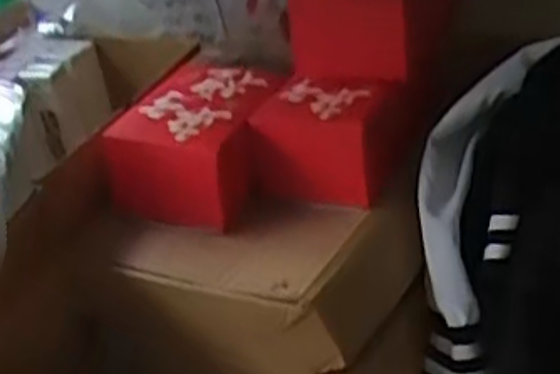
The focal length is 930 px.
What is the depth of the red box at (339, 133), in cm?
69.1
